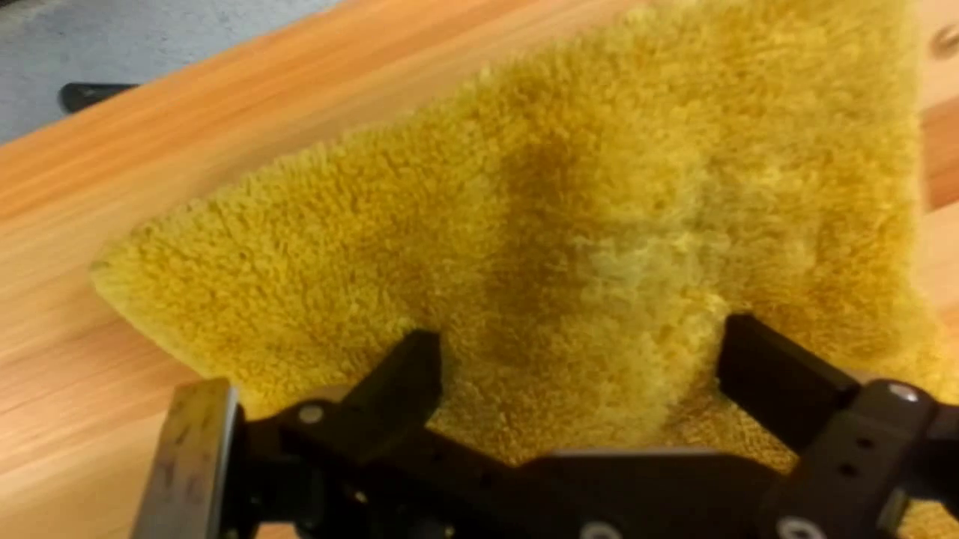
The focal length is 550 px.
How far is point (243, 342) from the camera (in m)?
0.143
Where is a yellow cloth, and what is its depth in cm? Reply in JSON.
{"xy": [539, 247], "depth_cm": 13.9}
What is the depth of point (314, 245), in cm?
13.6
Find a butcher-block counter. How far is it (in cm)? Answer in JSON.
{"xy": [300, 90], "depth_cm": 13.1}
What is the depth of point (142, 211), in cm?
13.7
